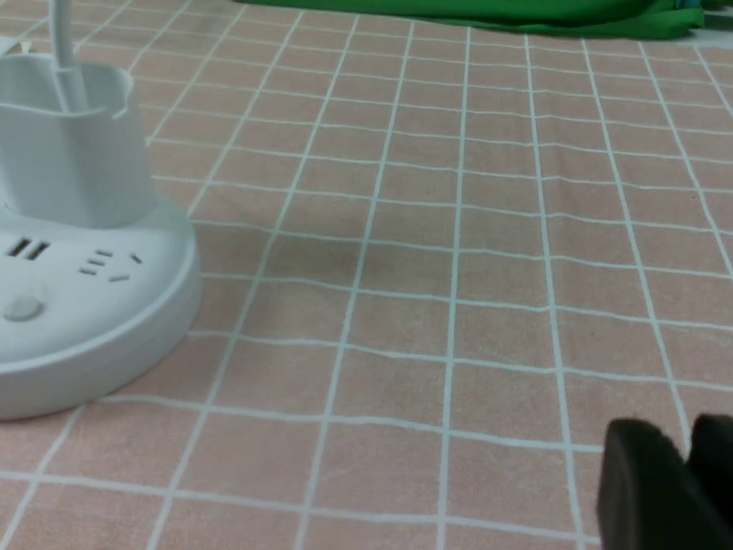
depth from camera for the spot at <347, 348>
[A] 47 cm
[B] 29 cm
B
what is distance of the spot at <84, 417> to the camera
[A] 14 cm
[B] 27 cm
B
So how far away from us is the spot at <369, 360> in this picture?
[A] 74 cm
[B] 46 cm
[C] 29 cm
[D] 118 cm
C
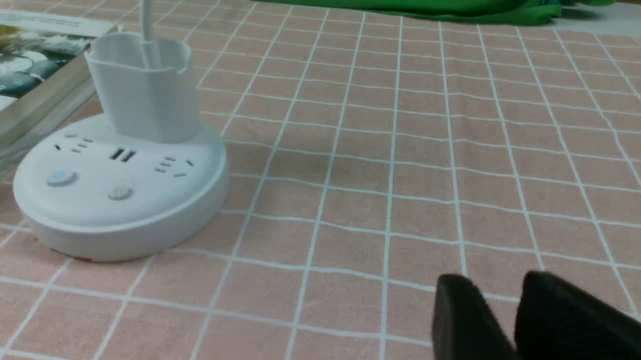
depth from camera for the spot at <387, 69>
[A] 70 cm
[B] 44 cm
B
what is distance of the spot at <359, 151> to the camera
[A] 35 cm
[B] 62 cm
A
So how far away from us is the spot at <317, 222> in this picture?
[A] 30 cm
[B] 18 cm
[C] 10 cm
[D] 6 cm
A
